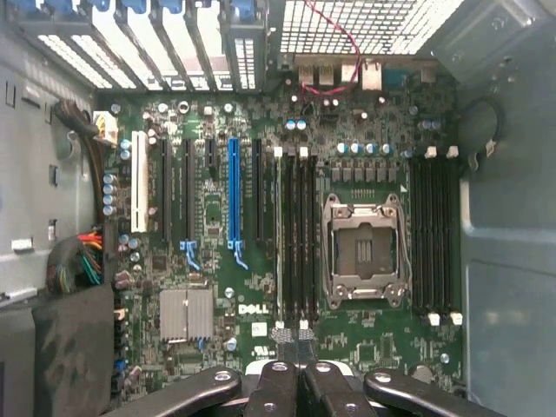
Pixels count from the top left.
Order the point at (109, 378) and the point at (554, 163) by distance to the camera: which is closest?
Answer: The point at (554, 163) is nearer the lens.
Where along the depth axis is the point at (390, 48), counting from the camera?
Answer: I'd estimate 27.3 centimetres.
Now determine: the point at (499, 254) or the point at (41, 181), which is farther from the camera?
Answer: The point at (499, 254), it's more distant.
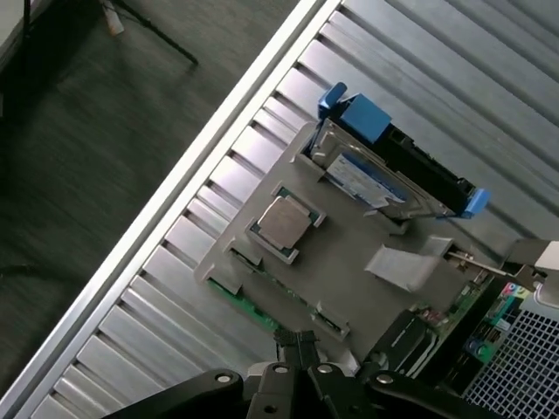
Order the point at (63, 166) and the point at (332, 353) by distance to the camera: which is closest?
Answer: The point at (332, 353) is nearer the lens.
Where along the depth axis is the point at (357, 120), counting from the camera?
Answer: I'd estimate 20.9 centimetres.
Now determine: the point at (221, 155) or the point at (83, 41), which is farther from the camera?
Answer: The point at (83, 41), it's more distant.
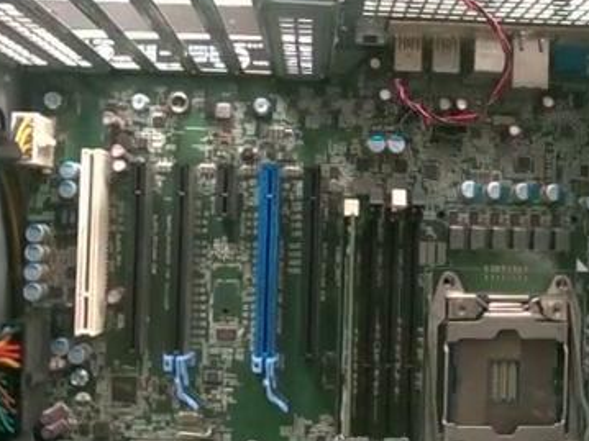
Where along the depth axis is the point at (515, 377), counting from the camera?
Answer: I'd estimate 30.9 centimetres.
